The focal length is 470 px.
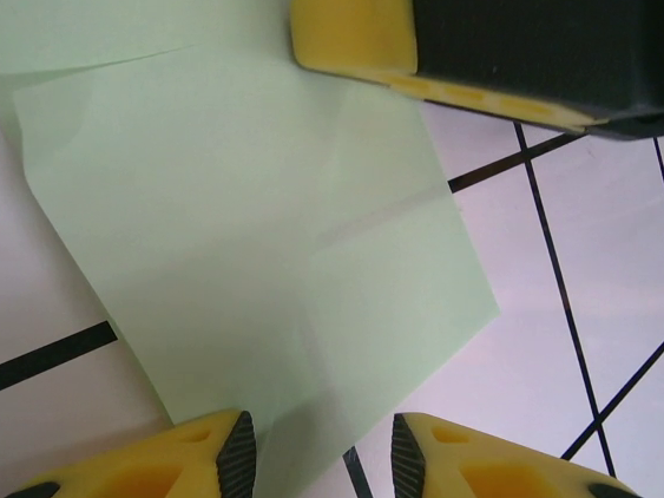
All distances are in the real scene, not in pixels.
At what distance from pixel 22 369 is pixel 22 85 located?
0.158ft

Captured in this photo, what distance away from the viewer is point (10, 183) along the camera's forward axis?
75 mm

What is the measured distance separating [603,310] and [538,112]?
0.383 ft

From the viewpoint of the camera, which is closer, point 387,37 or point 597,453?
point 387,37

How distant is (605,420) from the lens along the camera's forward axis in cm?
17.3

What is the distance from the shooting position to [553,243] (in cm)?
16.3

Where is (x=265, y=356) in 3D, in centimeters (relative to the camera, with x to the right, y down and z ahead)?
(-1.4, 2.3, 9.9)

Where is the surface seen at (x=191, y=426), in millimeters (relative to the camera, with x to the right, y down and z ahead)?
(-25, 31, 80)

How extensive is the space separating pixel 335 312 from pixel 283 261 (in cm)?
1.8

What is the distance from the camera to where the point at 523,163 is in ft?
0.514

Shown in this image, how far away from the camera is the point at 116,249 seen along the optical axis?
0.276 ft

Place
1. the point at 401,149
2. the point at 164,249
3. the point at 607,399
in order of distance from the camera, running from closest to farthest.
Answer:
the point at 164,249, the point at 401,149, the point at 607,399

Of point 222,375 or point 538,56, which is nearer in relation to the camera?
point 538,56

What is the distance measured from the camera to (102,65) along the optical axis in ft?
0.280

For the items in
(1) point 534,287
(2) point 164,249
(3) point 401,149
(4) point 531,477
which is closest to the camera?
(4) point 531,477

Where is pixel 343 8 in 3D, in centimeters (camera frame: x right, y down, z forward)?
(0.2, -4.4, 8.8)

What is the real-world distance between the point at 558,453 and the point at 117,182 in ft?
0.516

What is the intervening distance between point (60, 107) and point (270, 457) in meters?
0.079

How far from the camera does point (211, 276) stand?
0.308 feet

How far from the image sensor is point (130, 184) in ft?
0.283

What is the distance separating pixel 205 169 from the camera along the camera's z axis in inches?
3.74

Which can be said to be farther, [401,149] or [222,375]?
[401,149]

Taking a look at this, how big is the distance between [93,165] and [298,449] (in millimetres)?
72
